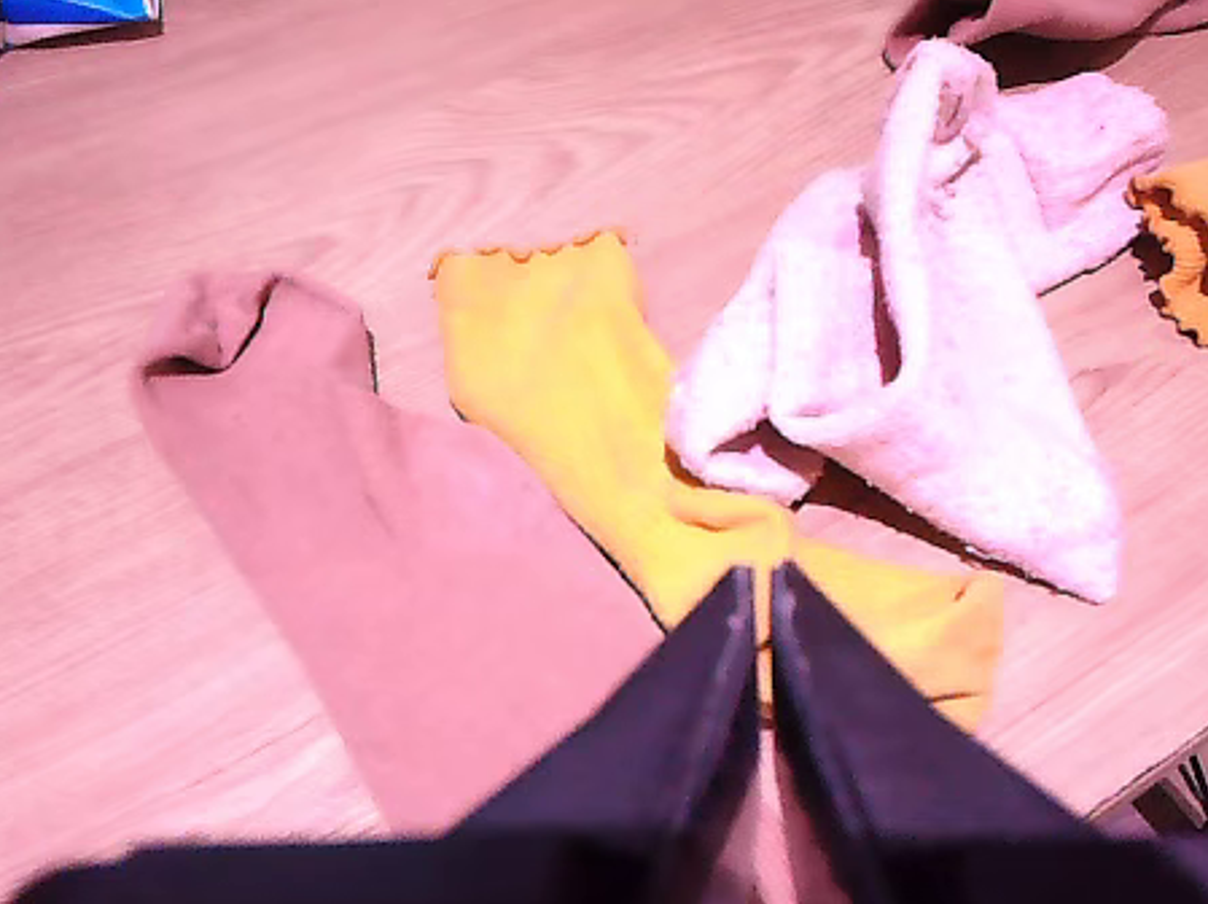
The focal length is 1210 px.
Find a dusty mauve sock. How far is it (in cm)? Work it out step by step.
Position in the image: (461, 625)
Edges: (261, 599), (478, 427)
Span in pixels = √((478 - 261)² + (599 - 427)²) = 277 px
Real span ≈ 7.3 cm
Distance from the camera = focal length × real span / span in pixels = 1210 × 7.3 / 277 = 31.9 cm
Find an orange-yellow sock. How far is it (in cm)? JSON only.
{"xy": [555, 361], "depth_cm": 36.7}
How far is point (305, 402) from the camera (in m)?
0.374
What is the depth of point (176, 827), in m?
0.291
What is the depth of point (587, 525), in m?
0.327
